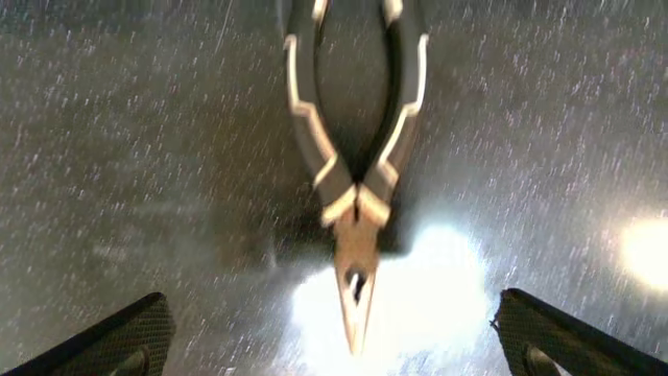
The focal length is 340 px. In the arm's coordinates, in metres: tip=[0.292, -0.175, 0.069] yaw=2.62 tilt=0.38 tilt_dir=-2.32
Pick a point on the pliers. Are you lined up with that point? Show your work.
Pliers: at (356, 202)
Going straight down, the gripper lands at: (324, 255)
Offset right in the picture ≈ 0.012 m
Offset up in the picture ≈ 0.027 m
Picture right, in the arm's axes = (cos(yaw), sin(yaw)) = (cos(2.62), sin(2.62)) = (-0.867, 0.498)
Picture up, in the arm's axes = (-sin(yaw), cos(yaw)) = (-0.498, -0.867)
Move = offset right * picture right + offset up * picture up = 0.012 * (-0.867, 0.498) + 0.027 * (-0.498, -0.867) = (-0.024, -0.017) m
Target = tip + move = (0.292, -0.175) + (-0.024, -0.017) = (0.268, -0.192) m
Distance to move = sqrt((-0.024)^2 + (-0.017)^2) = 0.029 m
Lined up (within 0.02 m)? 0.029 >= 0.02, so no
